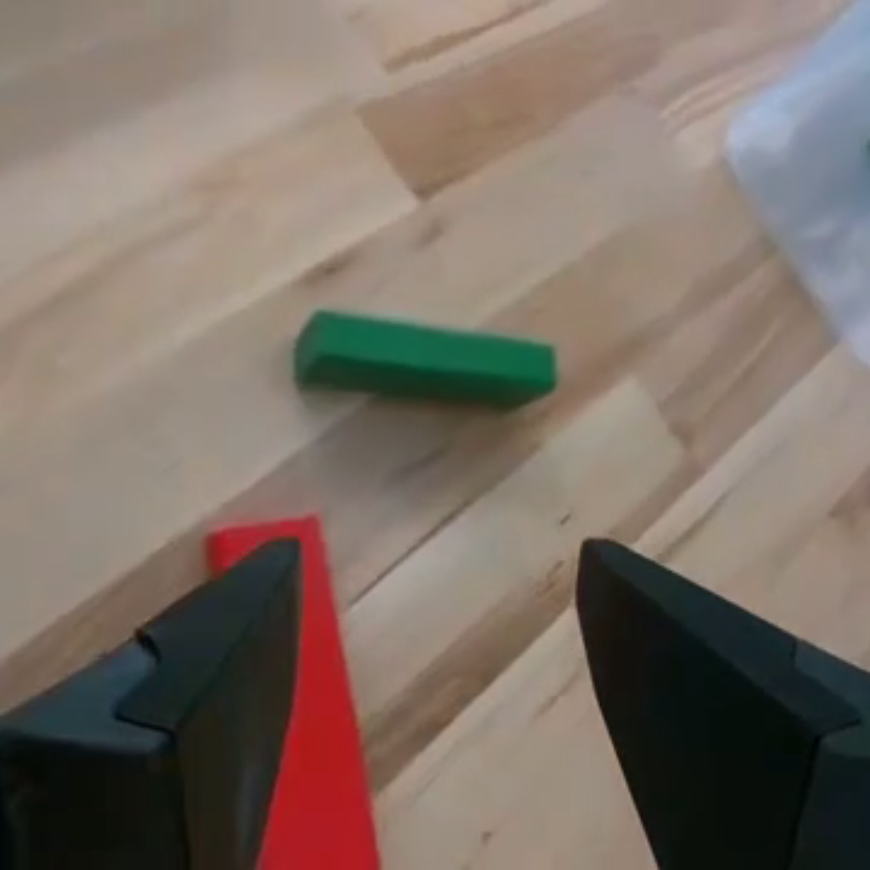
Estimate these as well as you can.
**Question:** Which way should the gripper move sideways to get away from the long red block at pixel <310, 728>, left or right?
**Answer:** right

**Question:** Which vertical direction in image space decreases the gripper's distance from the long red block at pixel <310, 728>?
**Answer:** down

**Question:** Imagine sliding the long green block at pixel <426, 361> to where the long red block at pixel <310, 728> is: how far left/right, up/down and forward/back does it go, by the camera's axes?
**Answer:** 3.0 cm to the left, 9.4 cm down, 2.0 cm back

